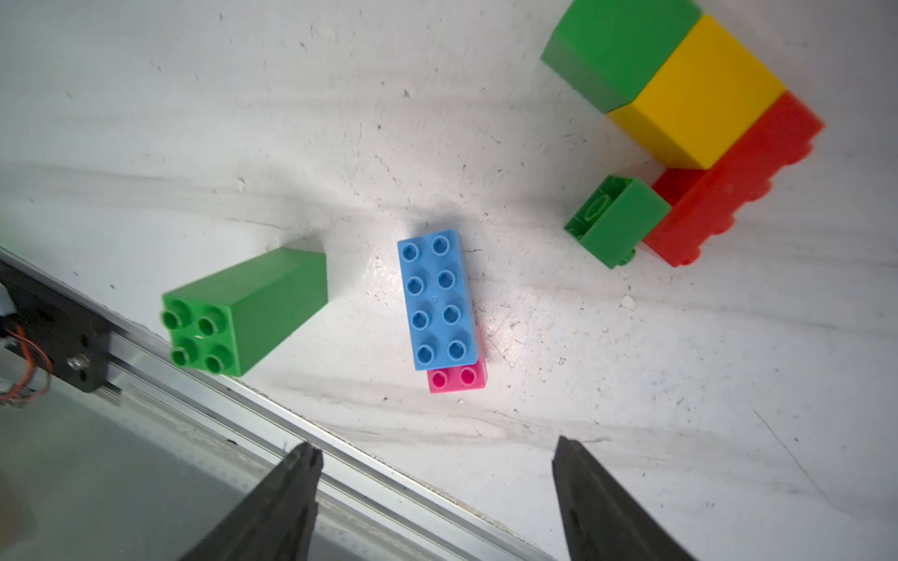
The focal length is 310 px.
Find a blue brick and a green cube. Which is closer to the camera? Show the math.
Blue brick: at (435, 277), depth ≈ 15.8 cm
Green cube: at (228, 316), depth ≈ 12.4 cm
Comparison: 12.4 < 15.8
Closer: green cube
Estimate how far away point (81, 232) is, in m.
0.22
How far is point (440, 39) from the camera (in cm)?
14.9
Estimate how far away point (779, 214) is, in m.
0.15
